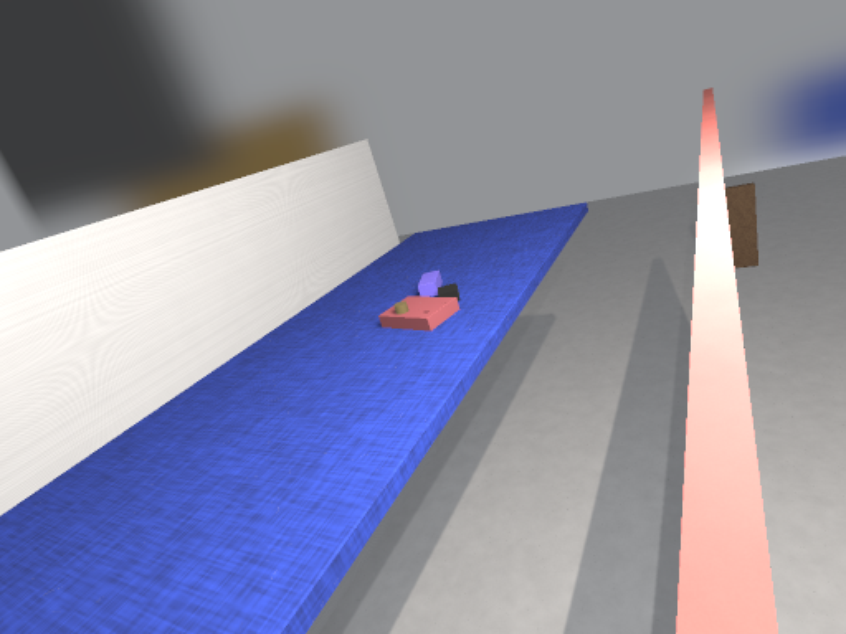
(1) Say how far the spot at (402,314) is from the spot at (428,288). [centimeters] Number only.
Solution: 14.7
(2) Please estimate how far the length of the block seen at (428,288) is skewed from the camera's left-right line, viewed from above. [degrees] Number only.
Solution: 82
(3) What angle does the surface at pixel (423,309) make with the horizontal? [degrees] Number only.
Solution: 1
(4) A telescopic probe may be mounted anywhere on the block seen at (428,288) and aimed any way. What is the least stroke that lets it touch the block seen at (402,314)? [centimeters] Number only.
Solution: 4.4
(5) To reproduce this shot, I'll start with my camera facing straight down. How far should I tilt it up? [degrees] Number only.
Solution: 70
